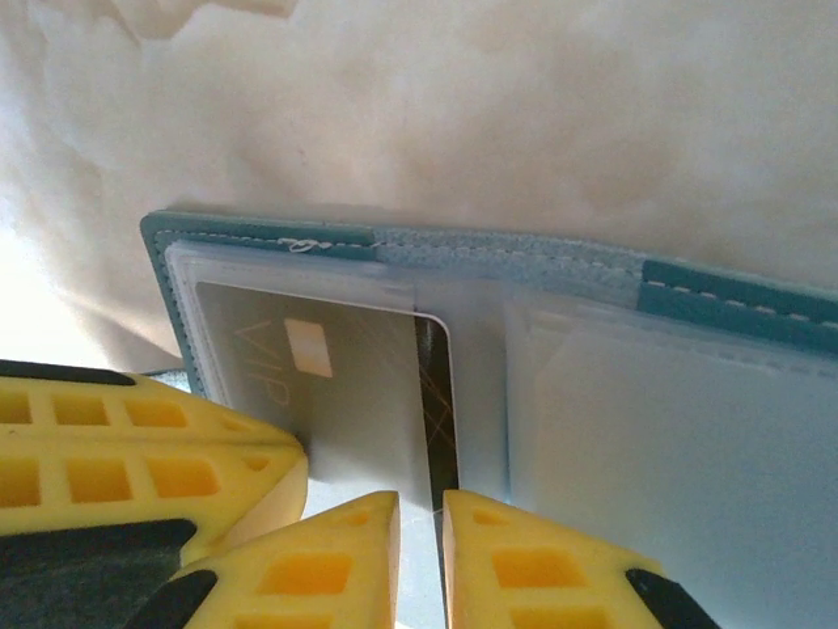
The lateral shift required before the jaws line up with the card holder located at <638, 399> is 0.033 m right.
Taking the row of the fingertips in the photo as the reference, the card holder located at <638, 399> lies above it.
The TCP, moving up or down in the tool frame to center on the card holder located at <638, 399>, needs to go 0.027 m up.
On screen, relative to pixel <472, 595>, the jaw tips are higher.
